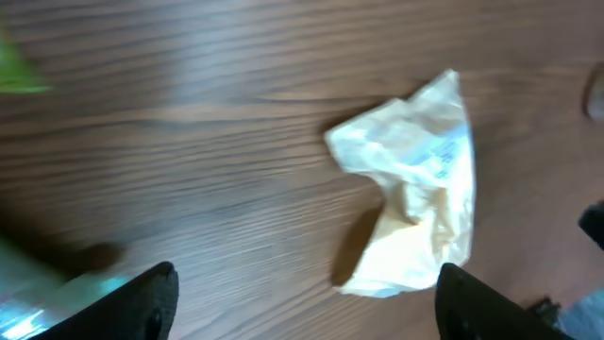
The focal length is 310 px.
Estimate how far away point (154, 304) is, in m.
0.081
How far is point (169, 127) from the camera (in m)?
0.187
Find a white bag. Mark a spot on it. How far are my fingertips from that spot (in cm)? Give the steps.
Where the fingertips would meet: at (300, 279), depth ~ 9.5 cm
White bag: at (403, 145), depth ~ 22.2 cm
Ahead = object depth - fingertip depth = 22.2 - 9.5 = 12.7 cm
Right of the fingertips ~ 7.3 cm
Down from the fingertips ~ -5.2 cm
Distance = sqrt(ahead**2 + right**2 + down**2) = sqrt(12.7**2 + 7.3**2 + (-5.2)**2) = 15.5 cm
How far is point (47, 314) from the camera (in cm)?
15.2
